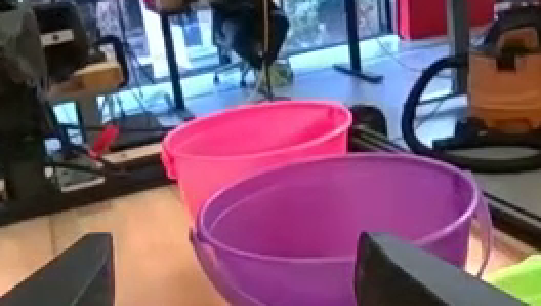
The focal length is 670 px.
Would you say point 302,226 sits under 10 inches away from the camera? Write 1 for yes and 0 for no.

0

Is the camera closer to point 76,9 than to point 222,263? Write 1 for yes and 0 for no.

0

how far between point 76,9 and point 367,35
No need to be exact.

That's roughly 206 inches.

